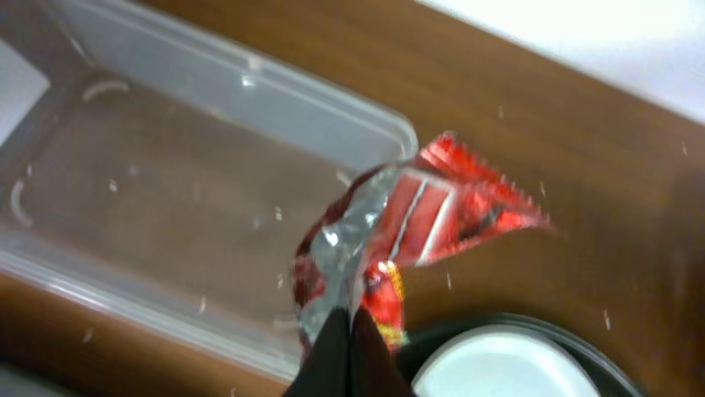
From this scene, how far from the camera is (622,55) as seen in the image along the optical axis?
0.404m

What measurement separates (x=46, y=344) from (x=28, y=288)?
4.7 centimetres

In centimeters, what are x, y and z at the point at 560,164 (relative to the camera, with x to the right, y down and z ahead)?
(22.6, -3.8, 38.9)

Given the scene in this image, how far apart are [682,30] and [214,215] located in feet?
1.627

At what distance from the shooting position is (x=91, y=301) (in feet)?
0.927

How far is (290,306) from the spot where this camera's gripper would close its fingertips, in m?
0.222

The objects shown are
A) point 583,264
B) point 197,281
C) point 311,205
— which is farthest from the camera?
point 583,264

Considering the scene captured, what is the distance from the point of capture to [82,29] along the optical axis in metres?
0.292

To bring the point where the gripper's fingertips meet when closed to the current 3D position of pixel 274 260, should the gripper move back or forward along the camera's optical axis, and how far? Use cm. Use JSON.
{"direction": "forward", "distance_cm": 21.7}

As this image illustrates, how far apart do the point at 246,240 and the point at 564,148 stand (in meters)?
0.352

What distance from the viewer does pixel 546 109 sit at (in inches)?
16.03

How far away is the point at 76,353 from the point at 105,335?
0.022 metres

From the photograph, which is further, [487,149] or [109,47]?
[487,149]

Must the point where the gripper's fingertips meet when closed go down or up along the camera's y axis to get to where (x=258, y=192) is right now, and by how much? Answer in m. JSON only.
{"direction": "up", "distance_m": 0.040}

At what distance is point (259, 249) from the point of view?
1.029 feet

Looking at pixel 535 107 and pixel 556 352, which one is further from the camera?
pixel 535 107

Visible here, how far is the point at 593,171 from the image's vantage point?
393mm

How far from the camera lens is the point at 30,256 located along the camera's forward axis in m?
0.284

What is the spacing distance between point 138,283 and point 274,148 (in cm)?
16.4

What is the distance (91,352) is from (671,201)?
22.98 inches

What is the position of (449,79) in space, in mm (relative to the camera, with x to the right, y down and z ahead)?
(108, -133, 398)

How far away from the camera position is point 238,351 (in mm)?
289

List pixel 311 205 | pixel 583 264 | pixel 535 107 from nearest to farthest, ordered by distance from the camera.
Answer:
pixel 311 205 < pixel 583 264 < pixel 535 107

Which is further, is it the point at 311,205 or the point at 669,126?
the point at 669,126

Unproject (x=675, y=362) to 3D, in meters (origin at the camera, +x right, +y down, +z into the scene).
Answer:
(0.312, 0.158, 0.344)

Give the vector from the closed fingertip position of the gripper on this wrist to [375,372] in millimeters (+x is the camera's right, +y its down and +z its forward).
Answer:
(5, -4, -34)

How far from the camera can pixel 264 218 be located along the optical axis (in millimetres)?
322
